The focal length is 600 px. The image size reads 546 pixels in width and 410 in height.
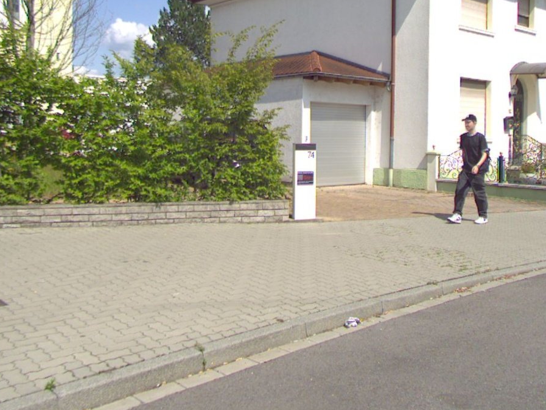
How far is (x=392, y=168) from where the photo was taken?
1621 cm

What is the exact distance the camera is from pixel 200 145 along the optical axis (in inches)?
359

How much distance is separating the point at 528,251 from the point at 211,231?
4187 millimetres

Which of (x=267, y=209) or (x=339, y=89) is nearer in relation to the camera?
(x=267, y=209)

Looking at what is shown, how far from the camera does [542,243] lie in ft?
28.3

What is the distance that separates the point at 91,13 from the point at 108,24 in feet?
2.88

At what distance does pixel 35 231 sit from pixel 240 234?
2.66 meters

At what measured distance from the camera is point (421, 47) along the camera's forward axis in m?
15.4

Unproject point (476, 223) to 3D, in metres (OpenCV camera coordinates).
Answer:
(3.30, 0.28, 9.98)

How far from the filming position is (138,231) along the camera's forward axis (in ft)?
26.3

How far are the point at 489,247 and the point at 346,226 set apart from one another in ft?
6.58

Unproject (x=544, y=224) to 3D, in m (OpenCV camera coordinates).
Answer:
(4.47, 0.29, 10.16)

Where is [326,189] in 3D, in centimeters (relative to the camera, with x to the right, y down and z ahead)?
(128, -36, 1450)

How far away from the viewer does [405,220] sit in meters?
9.95

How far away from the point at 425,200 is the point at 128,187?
674cm

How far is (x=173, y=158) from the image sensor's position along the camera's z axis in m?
8.84

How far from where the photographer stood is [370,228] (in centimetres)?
911

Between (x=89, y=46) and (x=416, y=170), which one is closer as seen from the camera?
(x=89, y=46)

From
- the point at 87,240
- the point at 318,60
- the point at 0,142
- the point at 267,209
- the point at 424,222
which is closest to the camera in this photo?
the point at 87,240

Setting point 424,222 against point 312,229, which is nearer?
point 312,229

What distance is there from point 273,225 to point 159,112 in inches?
91.0

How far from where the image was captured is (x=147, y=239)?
746cm

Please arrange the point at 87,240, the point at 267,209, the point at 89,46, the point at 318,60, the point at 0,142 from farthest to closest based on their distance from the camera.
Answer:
1. the point at 318,60
2. the point at 89,46
3. the point at 267,209
4. the point at 0,142
5. the point at 87,240
